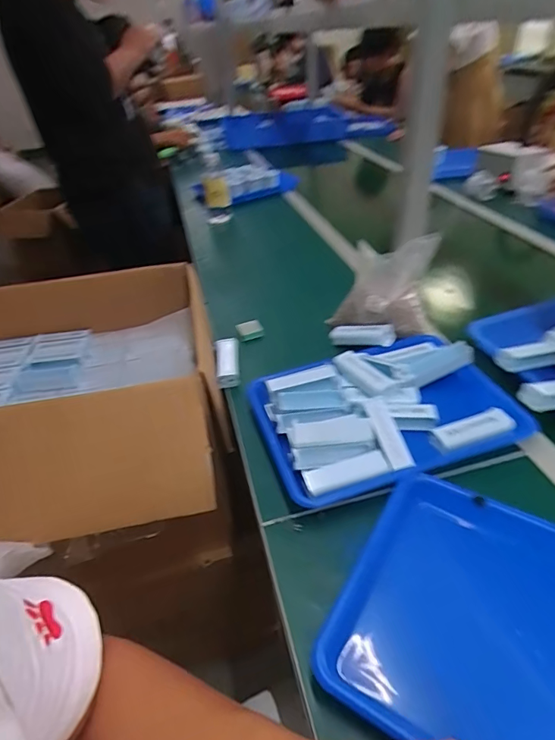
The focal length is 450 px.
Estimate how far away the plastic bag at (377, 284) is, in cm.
74.9
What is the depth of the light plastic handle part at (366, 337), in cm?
75.1
